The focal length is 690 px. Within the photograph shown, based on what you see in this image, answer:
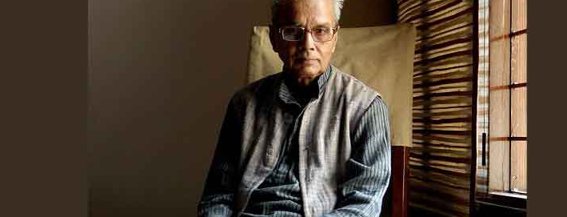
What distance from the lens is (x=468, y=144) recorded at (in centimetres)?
201

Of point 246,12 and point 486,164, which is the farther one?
point 246,12

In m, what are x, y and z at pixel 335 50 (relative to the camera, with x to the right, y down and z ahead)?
(0.16, -0.18, 2.11)

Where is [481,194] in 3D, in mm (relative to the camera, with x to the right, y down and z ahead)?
(563, 245, 1950)

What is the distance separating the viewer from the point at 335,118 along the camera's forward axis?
178cm

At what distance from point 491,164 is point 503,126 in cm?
11

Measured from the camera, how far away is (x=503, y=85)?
1924 mm

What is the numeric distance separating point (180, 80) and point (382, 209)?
3.03 feet

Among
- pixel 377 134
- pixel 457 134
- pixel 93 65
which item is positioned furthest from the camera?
pixel 93 65

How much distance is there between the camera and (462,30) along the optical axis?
2057mm

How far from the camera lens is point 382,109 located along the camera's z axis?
180 centimetres

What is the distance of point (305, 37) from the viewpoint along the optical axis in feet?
5.73

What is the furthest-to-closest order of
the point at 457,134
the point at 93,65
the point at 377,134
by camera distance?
the point at 93,65
the point at 457,134
the point at 377,134

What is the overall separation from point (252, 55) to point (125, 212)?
0.94 m

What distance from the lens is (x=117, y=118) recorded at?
2684 mm

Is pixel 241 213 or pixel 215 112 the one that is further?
pixel 215 112

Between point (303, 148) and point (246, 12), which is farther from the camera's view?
point (246, 12)

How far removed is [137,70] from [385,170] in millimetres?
1307

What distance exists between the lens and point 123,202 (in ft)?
8.85

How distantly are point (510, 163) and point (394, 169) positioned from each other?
0.33 metres

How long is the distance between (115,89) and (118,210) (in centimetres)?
47

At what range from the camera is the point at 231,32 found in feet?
8.86

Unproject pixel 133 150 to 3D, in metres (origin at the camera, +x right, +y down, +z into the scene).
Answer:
(-0.58, 0.16, 2.69)
